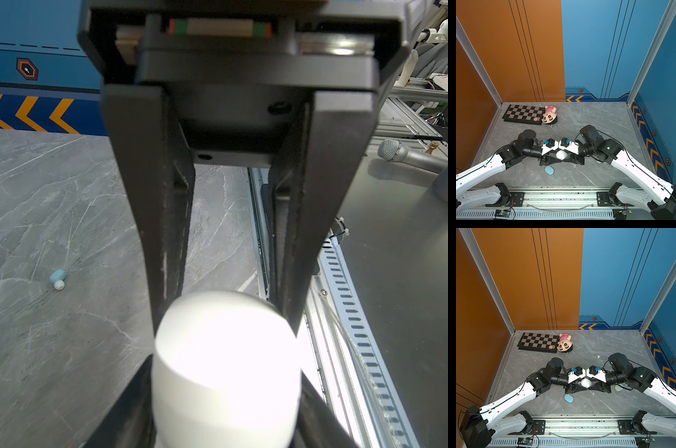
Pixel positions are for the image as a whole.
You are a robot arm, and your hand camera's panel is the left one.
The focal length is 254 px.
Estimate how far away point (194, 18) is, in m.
0.07
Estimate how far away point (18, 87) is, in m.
0.60
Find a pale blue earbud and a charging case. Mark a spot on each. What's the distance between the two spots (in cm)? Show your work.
Pale blue earbud: pixel (57, 278), depth ≈ 34.9 cm
Charging case: pixel (227, 373), depth ≈ 6.3 cm
Difference in the image plane ≈ 22.6 cm
Depth difference = 34.9 − 6.3 = 28.6 cm
Distance = √(difference in the image plane² + depth difference²) = √(22.6² + 28.6²) = 36.5 cm
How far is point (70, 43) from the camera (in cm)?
54.2
